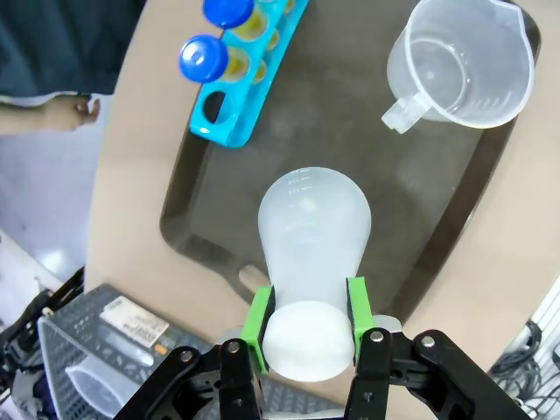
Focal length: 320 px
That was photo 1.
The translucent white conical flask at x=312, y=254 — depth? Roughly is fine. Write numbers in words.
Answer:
Fifteen centimetres.
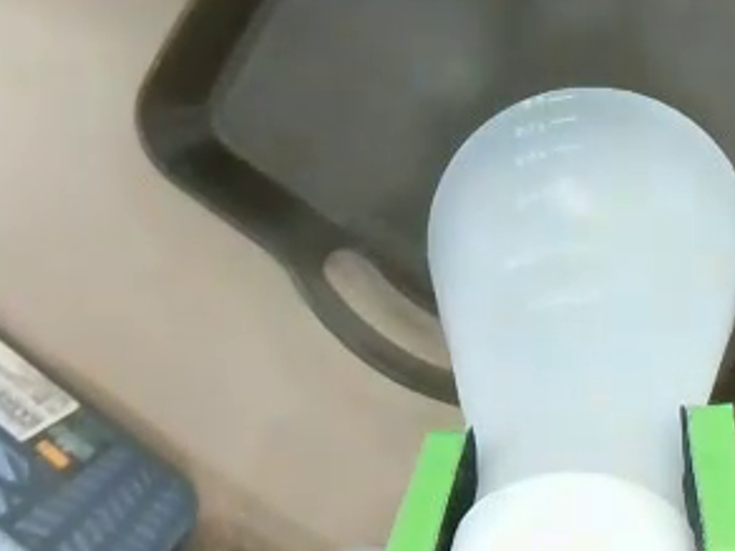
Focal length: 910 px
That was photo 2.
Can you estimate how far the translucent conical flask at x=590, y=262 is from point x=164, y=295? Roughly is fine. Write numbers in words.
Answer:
Twenty-eight centimetres.
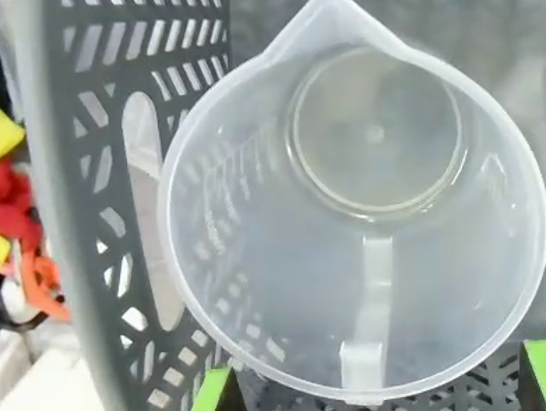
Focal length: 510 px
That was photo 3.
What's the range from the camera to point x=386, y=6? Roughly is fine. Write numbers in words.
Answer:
Twenty centimetres.
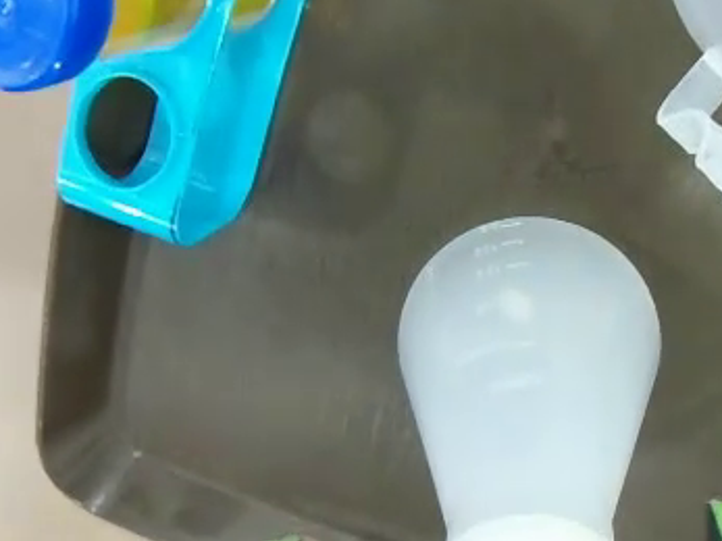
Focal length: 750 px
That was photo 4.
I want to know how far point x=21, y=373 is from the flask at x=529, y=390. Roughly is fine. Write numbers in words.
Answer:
Twenty-three centimetres.
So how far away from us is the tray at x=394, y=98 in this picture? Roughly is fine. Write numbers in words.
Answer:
Twenty-three centimetres.
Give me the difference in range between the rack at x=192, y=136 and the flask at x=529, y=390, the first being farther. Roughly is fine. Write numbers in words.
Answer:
Three centimetres.
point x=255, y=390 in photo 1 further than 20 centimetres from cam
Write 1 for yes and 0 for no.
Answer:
0
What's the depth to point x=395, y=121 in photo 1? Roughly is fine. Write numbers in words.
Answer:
Twenty centimetres.
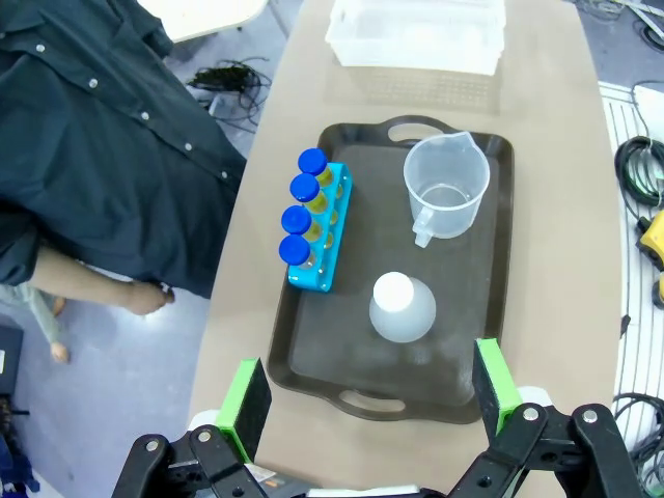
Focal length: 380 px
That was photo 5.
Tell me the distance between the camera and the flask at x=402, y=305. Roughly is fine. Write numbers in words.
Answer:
Thirty-four centimetres.
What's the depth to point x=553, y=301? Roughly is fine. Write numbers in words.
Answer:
Forty-three centimetres.
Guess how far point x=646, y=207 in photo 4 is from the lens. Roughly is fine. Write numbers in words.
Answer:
Twenty-three centimetres.
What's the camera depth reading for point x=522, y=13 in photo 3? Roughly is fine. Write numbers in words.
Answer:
Eighteen centimetres.
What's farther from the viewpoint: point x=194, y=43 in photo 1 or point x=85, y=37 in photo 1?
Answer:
Point x=85, y=37 in photo 1.
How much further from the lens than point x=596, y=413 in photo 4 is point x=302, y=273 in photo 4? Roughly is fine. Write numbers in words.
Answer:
Ten centimetres.
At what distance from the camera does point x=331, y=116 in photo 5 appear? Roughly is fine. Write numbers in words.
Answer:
Sixty centimetres.
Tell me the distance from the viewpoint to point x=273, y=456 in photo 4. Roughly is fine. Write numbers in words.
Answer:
Twenty-nine centimetres.
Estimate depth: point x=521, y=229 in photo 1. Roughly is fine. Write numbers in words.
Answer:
Twenty-nine centimetres.
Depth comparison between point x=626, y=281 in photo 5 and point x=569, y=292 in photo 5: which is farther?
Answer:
Point x=626, y=281 in photo 5.
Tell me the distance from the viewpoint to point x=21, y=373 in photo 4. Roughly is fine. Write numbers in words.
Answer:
Thirty centimetres.
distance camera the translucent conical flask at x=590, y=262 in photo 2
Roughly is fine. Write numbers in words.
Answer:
Seventeen centimetres.
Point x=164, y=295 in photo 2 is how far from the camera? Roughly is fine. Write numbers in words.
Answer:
Forty-one centimetres.
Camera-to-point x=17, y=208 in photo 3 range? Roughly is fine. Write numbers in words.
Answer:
One hundred nineteen centimetres.
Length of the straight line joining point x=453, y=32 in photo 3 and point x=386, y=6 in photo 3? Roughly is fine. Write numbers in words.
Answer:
Three centimetres.
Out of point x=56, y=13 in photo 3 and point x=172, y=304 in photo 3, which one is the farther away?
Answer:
Point x=172, y=304 in photo 3.
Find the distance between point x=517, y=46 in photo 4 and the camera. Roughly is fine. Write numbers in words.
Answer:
Twenty-two centimetres.
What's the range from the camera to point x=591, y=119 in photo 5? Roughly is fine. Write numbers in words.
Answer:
Forty-eight centimetres.
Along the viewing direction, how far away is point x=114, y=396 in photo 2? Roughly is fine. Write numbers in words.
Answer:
Forty-three centimetres.
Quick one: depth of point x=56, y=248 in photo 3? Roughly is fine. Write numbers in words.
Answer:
Thirteen centimetres.
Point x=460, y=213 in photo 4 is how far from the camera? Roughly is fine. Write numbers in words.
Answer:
Twenty-four centimetres.
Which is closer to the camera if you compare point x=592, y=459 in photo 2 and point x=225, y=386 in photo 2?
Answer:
Point x=592, y=459 in photo 2.
